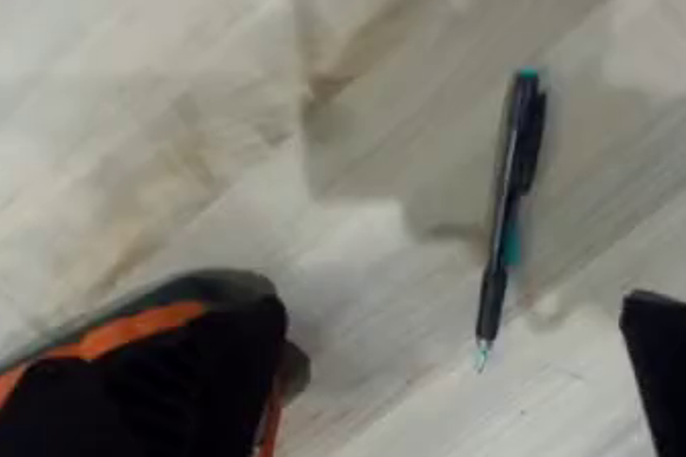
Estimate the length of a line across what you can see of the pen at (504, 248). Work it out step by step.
Physical size: about 13.0 cm
Opposite edges: (491, 347), (530, 70)
Apparent size = sqrt((530 - 491)^2 + (347 - 70)^2) = 280 px
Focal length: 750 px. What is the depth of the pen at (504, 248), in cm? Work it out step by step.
Distance from the camera = focal length * physical size / apparent size = 750 * 13.0 / 280 = 34.8 cm
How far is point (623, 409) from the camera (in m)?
0.38
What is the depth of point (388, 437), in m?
0.39
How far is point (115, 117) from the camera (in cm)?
34.3
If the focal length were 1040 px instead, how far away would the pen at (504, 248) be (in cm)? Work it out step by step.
Distance from the camera = focal length * physical size / apparent size = 1040 * 13.0 / 280 = 48.3 cm
